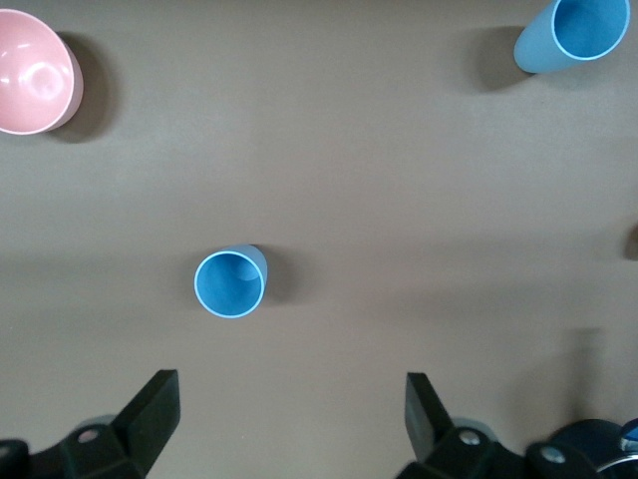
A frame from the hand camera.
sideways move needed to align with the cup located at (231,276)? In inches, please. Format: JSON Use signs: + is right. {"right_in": -4.2}
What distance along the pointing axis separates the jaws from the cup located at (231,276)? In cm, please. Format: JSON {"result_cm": 35.5}
